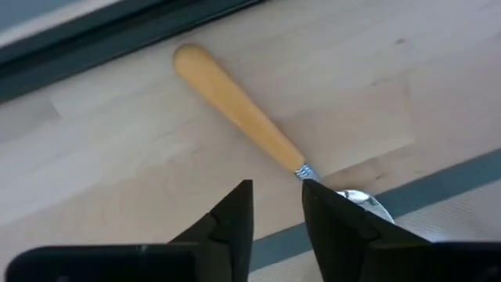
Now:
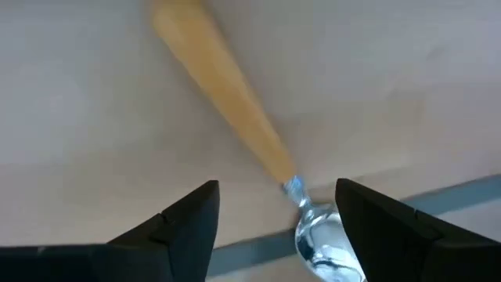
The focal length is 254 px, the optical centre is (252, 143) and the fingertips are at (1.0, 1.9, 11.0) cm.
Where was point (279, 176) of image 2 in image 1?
[292, 168]
